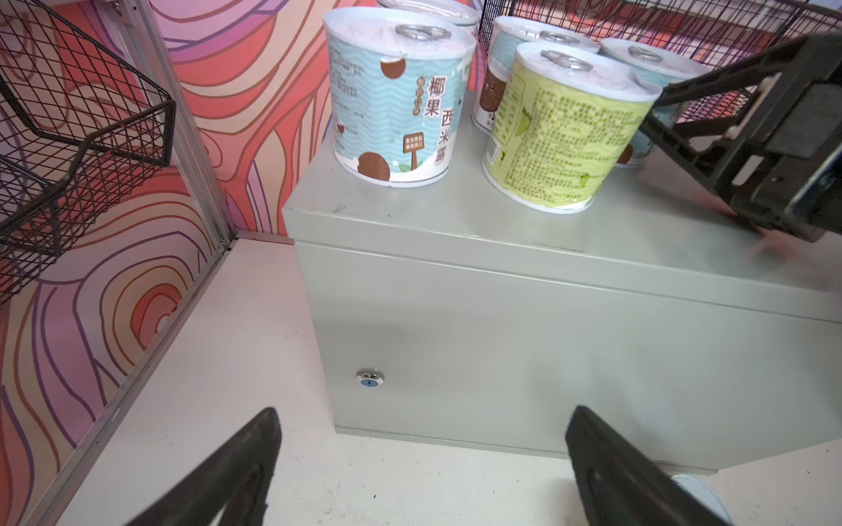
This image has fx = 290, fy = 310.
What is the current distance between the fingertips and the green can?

136 millimeters.

